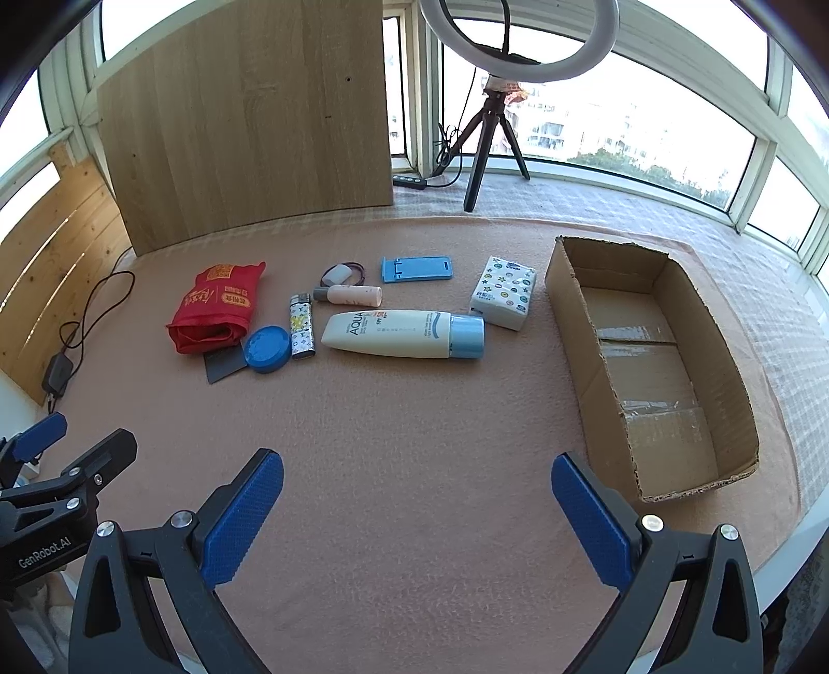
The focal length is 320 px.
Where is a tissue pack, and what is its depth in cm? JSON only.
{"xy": [504, 293], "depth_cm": 28.6}
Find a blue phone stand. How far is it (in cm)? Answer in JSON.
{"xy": [416, 268], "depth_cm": 34.5}
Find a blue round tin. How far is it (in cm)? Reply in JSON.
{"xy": [267, 349], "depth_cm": 28.0}
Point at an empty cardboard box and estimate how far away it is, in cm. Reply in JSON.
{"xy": [654, 363], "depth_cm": 26.5}
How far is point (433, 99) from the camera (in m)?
0.390
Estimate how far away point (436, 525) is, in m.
0.203
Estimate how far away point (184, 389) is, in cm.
27.2
